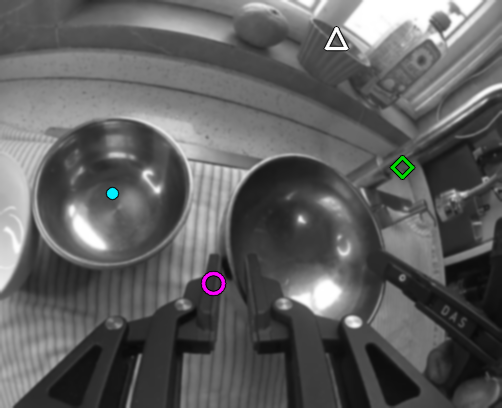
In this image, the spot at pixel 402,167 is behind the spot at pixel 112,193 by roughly 7.0 cm.
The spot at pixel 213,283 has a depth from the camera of 9.1 cm.
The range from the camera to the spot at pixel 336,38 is 28.3 cm.
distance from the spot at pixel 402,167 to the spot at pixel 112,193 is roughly 29.9 cm
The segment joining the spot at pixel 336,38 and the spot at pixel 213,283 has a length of 39.9 cm.
